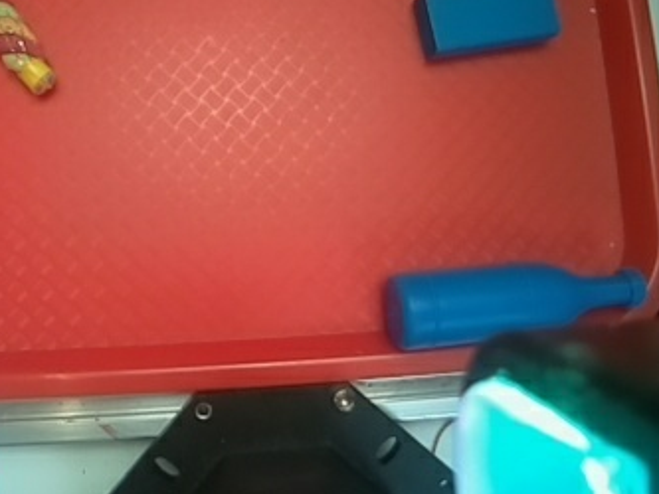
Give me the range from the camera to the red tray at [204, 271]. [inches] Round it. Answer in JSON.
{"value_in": 11}

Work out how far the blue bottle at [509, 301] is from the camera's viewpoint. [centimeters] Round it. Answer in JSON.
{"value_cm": 28}

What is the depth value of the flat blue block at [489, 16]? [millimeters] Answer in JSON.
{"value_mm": 302}

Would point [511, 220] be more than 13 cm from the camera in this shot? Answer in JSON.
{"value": true}

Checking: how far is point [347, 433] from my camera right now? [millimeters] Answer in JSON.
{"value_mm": 285}

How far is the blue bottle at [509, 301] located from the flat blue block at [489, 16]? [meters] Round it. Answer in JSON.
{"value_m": 0.13}

